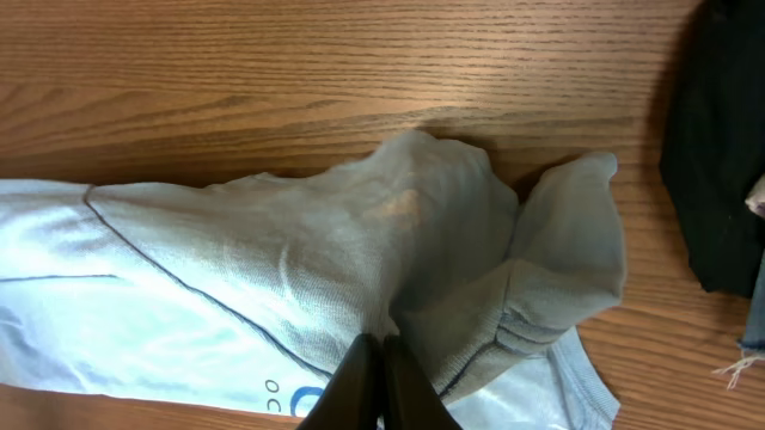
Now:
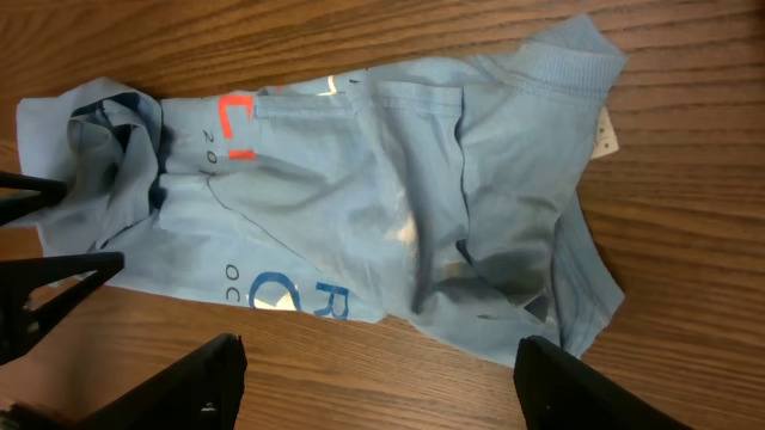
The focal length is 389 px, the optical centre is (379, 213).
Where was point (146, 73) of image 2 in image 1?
[124, 153]
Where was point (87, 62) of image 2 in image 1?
[61, 137]
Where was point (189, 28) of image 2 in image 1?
[167, 118]
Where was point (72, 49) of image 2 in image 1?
[44, 123]
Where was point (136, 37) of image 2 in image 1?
[113, 120]
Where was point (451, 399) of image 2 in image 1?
out of view
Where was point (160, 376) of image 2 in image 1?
on the gripper
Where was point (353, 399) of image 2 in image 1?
out of view
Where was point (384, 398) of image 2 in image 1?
out of view
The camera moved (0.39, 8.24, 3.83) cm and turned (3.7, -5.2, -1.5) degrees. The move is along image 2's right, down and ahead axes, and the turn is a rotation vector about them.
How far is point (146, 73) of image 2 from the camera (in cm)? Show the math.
Same point in image 1: (124, 153)
Lens distortion: small
Corrected for the turn = (124, 153) rotated by (-3.7, 5.2, 1.5) degrees = (175, 175)
Disparity in y = 175 - 73 = 102 px
Pixels from centre = 175 - 213 = -38 px
Depth = (focal length * move down - pixels from centre * move ahead) / disparity = (389 * 8.24 - (-38) * 3.83) / 102 = (3205.36 - (-145.54)) / 102 = 3350.9 / 102 = 32.9 cm
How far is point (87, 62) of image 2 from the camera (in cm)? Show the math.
Same point in image 1: (61, 137)
Lens distortion: small
Corrected for the turn = (61, 137) rotated by (-3.7, 5.2, 1.5) degrees = (120, 160)
Disparity in y = 160 - 62 = 98 px
Pixels from centre = 160 - 213 = -53 px
Depth = (focal length * move down - pixels from centre * move ahead) / disparity = (389 * 8.24 - (-53) * 3.83) / 98 = (3205.36 - (-202.99)) / 98 = 3408.35 / 98 = 34.8 cm
